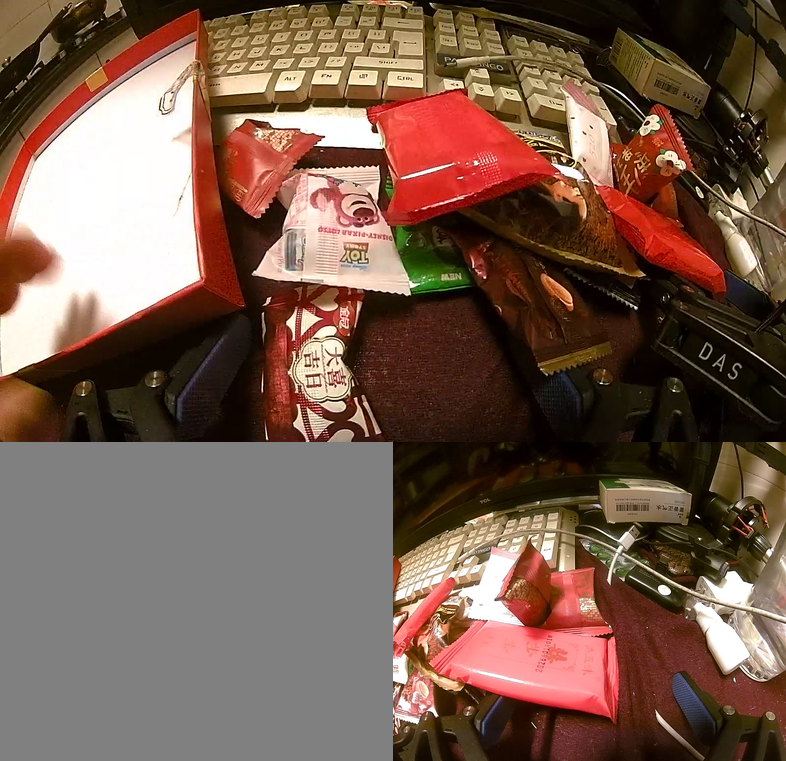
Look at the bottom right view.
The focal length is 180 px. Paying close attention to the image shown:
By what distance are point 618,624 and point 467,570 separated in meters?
0.165

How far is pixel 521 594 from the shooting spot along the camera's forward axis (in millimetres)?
100

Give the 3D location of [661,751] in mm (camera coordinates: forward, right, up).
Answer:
(77, 45, -94)

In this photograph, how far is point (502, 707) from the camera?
76 mm

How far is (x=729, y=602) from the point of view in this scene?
0.122 m

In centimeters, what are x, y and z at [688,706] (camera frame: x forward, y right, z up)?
(7.9, 5.7, -5.9)

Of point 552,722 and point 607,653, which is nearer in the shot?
point 552,722

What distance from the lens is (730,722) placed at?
1.84 inches

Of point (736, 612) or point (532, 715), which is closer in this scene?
point (532, 715)

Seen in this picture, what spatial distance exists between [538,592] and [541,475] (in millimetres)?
173

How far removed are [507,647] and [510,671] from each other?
2.0cm

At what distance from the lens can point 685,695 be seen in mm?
85

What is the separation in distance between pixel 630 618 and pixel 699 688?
0.247 ft

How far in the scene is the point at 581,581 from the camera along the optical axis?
5.78 inches

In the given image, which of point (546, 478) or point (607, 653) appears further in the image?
point (546, 478)

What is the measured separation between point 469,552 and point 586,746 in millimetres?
220

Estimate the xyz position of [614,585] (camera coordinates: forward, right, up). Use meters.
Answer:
(0.159, 0.022, 0.014)

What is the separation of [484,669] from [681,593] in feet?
0.527

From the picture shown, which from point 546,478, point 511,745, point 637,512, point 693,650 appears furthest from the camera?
point 546,478

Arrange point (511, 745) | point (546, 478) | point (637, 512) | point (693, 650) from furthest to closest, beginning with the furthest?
1. point (546, 478)
2. point (637, 512)
3. point (693, 650)
4. point (511, 745)

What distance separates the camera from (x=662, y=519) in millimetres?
157

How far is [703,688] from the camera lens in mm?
102

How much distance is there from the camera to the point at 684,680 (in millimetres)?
90
